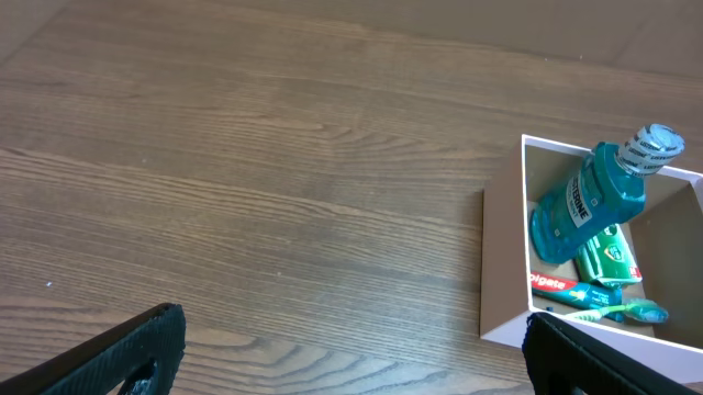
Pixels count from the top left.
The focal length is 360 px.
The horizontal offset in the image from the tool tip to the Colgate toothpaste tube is 0.243 m to the right.
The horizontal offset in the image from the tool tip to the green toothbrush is 0.293 m to the right.
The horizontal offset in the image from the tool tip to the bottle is 0.217 m to the right.
